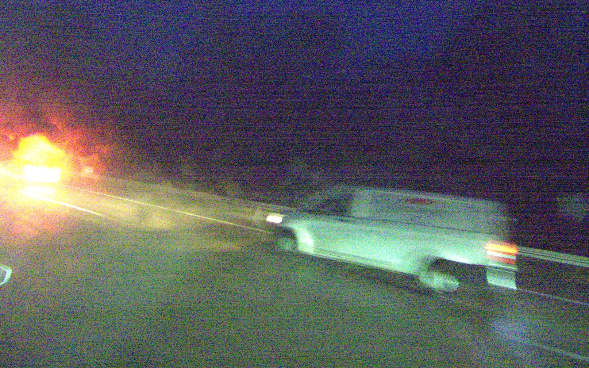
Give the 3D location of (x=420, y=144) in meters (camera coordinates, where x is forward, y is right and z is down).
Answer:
(37.67, 15.52, -5.68)

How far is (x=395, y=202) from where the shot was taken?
19.8ft

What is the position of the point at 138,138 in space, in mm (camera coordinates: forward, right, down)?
(36274, -18816, -6237)

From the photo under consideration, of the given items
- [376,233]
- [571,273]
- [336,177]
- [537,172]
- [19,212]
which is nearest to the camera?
[376,233]

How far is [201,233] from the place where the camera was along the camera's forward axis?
28.7 feet

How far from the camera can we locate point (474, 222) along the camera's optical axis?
5.27 meters

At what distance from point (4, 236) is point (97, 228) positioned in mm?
1895

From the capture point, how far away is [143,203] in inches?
590

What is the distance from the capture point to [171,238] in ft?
24.8

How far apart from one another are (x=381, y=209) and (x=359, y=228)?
58cm

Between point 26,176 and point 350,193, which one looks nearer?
point 350,193

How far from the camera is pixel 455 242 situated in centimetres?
533

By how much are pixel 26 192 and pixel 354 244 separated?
1362 cm

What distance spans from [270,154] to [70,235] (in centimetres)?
2634

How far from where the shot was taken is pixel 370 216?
244 inches

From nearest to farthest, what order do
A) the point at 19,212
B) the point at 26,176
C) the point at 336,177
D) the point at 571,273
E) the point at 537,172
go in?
the point at 19,212, the point at 571,273, the point at 537,172, the point at 26,176, the point at 336,177

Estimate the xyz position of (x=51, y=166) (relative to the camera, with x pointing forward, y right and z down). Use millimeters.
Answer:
(16273, -13131, -1348)

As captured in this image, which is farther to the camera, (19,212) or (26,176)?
(26,176)

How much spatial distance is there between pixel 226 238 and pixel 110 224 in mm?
3135

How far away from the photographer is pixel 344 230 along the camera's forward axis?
640 centimetres

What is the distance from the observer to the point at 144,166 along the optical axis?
132 feet

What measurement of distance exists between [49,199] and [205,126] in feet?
112

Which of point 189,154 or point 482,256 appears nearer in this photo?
point 482,256
